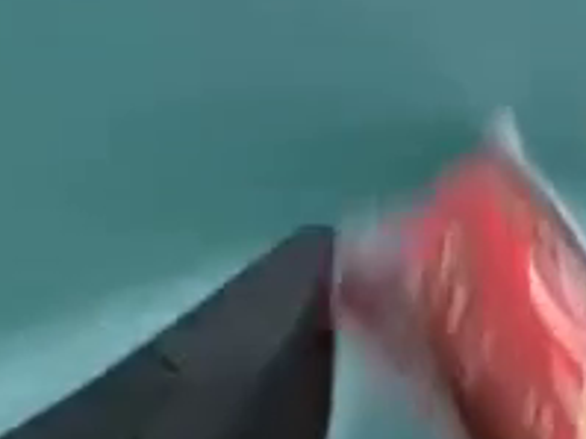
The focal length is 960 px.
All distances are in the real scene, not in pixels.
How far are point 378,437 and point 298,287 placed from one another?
0.507ft

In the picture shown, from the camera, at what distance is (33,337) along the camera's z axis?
238 mm

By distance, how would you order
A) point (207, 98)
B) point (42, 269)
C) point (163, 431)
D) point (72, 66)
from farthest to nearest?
point (42, 269) > point (207, 98) > point (72, 66) > point (163, 431)

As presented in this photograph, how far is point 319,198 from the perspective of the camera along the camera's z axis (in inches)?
9.59

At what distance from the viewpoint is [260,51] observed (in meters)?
0.19

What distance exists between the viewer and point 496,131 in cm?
24.7

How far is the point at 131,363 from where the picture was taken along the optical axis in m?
0.08

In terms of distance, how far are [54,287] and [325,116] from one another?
0.241 ft

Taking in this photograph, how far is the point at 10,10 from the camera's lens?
15.8 cm

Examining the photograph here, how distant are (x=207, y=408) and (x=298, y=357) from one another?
0.061 ft

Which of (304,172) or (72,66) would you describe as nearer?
(72,66)

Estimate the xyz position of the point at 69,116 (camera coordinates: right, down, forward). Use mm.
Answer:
(-42, -20, 183)

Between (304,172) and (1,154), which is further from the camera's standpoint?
(304,172)

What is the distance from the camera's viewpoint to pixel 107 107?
185mm

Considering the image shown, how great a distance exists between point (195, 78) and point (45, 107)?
0.03 meters

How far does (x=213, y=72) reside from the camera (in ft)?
0.62

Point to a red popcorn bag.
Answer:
(522,357)

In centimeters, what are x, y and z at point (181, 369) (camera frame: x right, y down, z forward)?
(-0.8, 1.1, 7.4)
